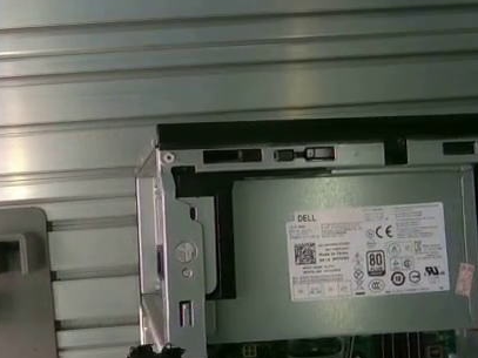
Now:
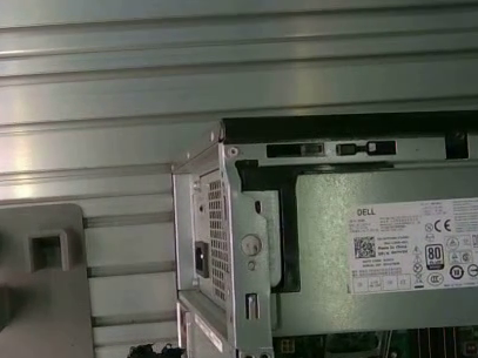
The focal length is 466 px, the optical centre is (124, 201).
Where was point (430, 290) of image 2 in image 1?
[372, 297]
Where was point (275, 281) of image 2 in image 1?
[210, 288]
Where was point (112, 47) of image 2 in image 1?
[76, 50]
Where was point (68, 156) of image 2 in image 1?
[32, 160]
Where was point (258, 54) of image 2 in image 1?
[224, 57]
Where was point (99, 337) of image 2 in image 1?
[63, 341]
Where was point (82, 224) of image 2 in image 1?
[46, 228]
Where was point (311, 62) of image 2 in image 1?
[277, 65]
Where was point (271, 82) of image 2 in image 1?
[237, 85]
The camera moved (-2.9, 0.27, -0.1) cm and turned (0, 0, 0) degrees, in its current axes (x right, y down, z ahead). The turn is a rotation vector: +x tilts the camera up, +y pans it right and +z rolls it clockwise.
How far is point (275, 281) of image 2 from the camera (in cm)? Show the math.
Match in image 1: (210, 288)
Lens distortion: small
Corrected for the turn = (210, 288) rotated by (0, 0, 0) degrees = (210, 288)
Shift in x = 210 - 275 = -65 px
Pixels from centre = 210 - 124 = 86 px
Depth = (focal length × move right - pixels from centre × move ahead) / shift = (466 × (-2.9) - 86 × (-0.1)) / (-65) = (-1351.4 - (-8.6)) / (-65) = -1342.8 / (-65) = 20.7 cm
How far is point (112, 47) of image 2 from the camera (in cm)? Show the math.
Match in image 1: (76, 50)
Lens distortion: small
Corrected for the turn = (76, 50) rotated by (0, 0, 0) degrees = (76, 50)
Shift in x = 76 - 112 = -36 px
Pixels from centre = 76 - 124 = -48 px
Depth = (focal length × move right - pixels from centre × move ahead) / shift = (466 × (-2.9) - (-48) × (-0.1)) / (-36) = (-1351.4 - 4.8) / (-36) = -1356.2 / (-36) = 37.7 cm
